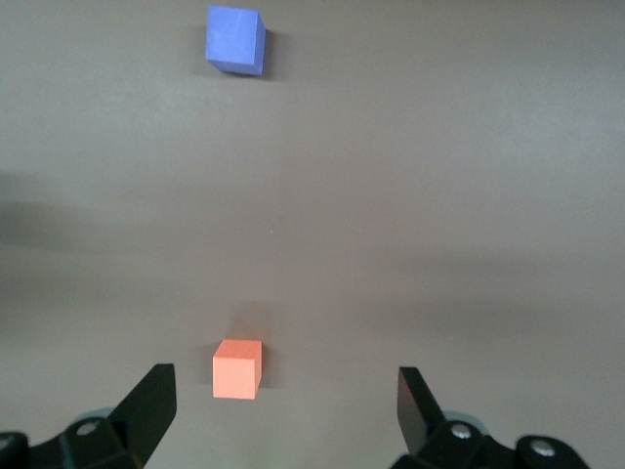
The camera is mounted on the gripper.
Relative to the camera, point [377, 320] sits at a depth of 0.58 m.
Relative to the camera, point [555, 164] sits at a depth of 0.53 m.
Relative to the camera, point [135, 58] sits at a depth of 0.51 m.
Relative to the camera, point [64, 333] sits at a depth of 0.59 m.
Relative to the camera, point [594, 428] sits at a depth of 0.61 m.
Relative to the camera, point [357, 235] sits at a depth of 0.55 m.
